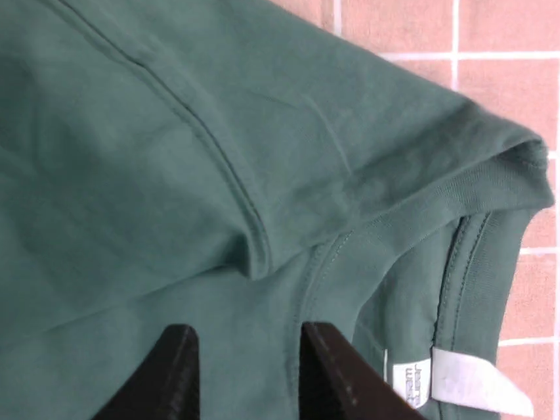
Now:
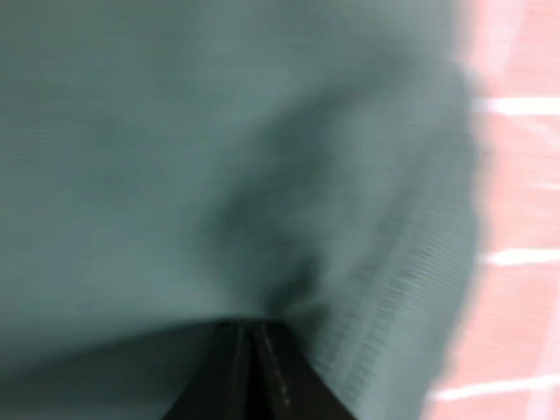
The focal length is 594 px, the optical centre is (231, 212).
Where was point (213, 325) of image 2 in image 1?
moved
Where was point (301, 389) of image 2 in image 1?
on the gripper
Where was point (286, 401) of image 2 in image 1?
on the gripper
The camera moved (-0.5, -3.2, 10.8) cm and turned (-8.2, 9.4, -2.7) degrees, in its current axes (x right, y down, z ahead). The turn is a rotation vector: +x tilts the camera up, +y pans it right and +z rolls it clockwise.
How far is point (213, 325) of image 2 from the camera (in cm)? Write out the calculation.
Same point in image 1: it moved, so can't triangulate
Depth ≈ 12.1 cm
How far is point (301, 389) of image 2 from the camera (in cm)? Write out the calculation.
Same point in image 1: it moves with the camera, so can't triangulate
Depth ≈ 8.8 cm
